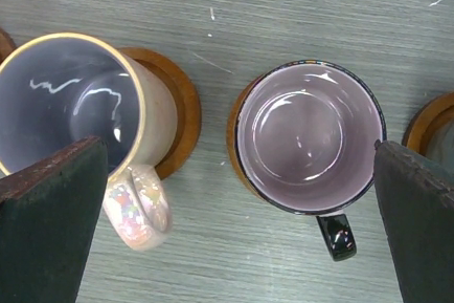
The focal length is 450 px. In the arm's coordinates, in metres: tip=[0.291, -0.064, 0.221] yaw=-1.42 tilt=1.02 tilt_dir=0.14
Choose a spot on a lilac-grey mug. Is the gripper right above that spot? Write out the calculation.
Lilac-grey mug: pixel (307, 123)
Spot straight below the gripper: (239, 153)
Offset right in the image: about 0.051 m
Offset up in the image: about 0.025 m
Image right, in the arm's axes = (cos(yaw), sin(yaw)) = (cos(-1.42), sin(-1.42)) = (0.150, -0.989)
Image up, in the arm's axes = (-sin(yaw), cos(yaw)) = (0.989, 0.150)
Move = offset right * image right + offset up * image up = 0.051 * (0.150, -0.989) + 0.025 * (0.989, 0.150) = (0.032, -0.047) m
Target = tip + move = (0.291, -0.064) + (0.032, -0.047) = (0.323, -0.111) m
Distance to move = sqrt(0.032^2 + (-0.047)^2) = 0.057 m
Lined up (within 0.02 m)? 0.057 >= 0.02, so no
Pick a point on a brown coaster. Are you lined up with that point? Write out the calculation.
Brown coaster: pixel (180, 154)
Spot straight below the gripper: (239, 153)
Offset right in the image: about -0.044 m
Offset up in the image: about 0.001 m
Image right, in the arm's axes = (cos(yaw), sin(yaw)) = (cos(-1.42), sin(-1.42)) = (0.150, -0.989)
Image up, in the arm's axes = (-sin(yaw), cos(yaw)) = (0.989, 0.150)
Move = offset right * image right + offset up * image up = -0.044 * (0.150, -0.989) + 0.001 * (0.989, 0.150) = (-0.006, 0.044) m
Target = tip + move = (0.291, -0.064) + (-0.006, 0.044) = (0.285, -0.020) m
Distance to move = sqrt((-0.006)^2 + 0.044^2) = 0.044 m
Lined up (within 0.02 m)? 0.044 >= 0.02, so no
